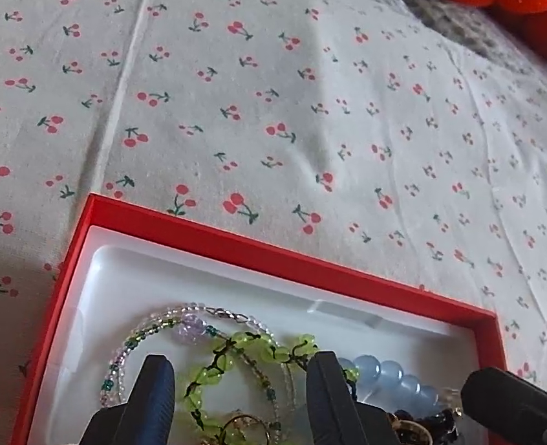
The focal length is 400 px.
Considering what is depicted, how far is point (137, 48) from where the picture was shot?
27.9 cm

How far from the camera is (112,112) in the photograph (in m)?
0.247

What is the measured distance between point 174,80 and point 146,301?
17.0cm

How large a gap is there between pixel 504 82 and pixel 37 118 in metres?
0.461

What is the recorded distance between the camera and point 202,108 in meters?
0.275

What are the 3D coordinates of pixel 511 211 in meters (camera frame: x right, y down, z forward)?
(0.201, -0.011, 0.366)

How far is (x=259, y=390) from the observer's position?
15.6 centimetres

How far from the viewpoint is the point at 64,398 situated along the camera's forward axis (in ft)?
0.410

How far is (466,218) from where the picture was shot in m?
0.333

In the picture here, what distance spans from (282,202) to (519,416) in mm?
160

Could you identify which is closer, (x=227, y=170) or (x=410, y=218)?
(x=227, y=170)

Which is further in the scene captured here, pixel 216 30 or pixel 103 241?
pixel 216 30

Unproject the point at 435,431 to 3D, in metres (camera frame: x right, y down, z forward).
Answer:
(0.060, 0.075, 0.154)

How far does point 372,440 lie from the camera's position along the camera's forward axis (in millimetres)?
82

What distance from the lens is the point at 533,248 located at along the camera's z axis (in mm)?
348

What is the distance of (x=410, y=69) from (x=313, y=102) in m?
0.125

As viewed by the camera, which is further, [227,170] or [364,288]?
[227,170]

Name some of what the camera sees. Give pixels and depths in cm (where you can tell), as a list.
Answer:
- pale blue bead bracelet (394, 378)
- purple bead (194, 326): 15.9 cm
- red box (278, 255): 17.0 cm
- green bead bracelet (220, 371)
